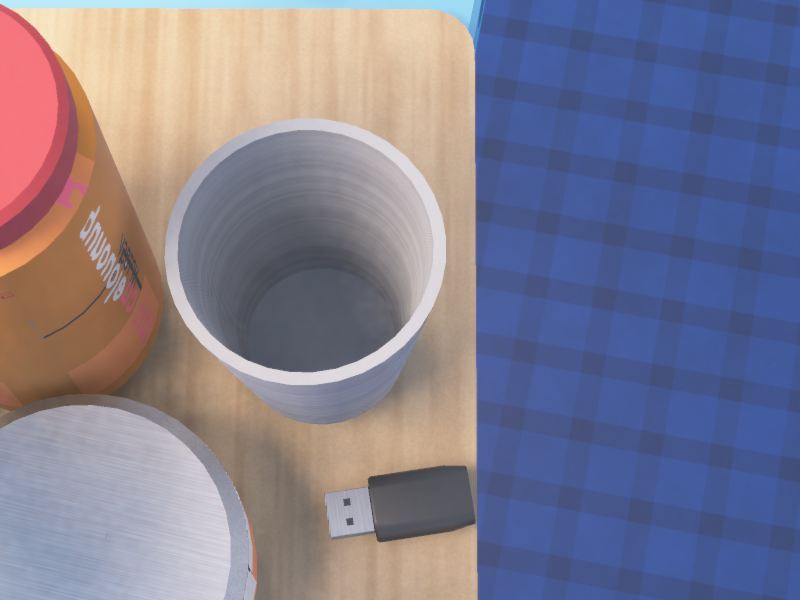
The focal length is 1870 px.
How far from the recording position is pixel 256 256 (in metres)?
0.494

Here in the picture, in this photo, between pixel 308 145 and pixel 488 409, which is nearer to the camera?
pixel 308 145

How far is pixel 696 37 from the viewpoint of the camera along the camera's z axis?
125.7cm

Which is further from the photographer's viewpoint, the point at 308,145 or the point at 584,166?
the point at 584,166

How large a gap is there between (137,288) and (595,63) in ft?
2.689

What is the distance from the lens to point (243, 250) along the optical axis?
48.5 centimetres

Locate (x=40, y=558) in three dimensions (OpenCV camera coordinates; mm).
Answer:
(-89, 64, 462)

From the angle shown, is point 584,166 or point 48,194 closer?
point 48,194

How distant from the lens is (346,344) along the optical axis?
510 millimetres

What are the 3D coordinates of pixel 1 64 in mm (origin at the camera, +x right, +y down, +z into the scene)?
(-83, -49, 388)

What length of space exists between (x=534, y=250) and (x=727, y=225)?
127 millimetres

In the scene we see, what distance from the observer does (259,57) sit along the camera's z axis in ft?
1.770

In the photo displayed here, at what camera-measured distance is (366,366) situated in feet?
1.407

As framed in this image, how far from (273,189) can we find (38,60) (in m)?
0.095

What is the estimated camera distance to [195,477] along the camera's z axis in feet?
1.534

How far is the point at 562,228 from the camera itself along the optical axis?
1.217 metres

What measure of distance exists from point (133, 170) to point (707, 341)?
720 millimetres
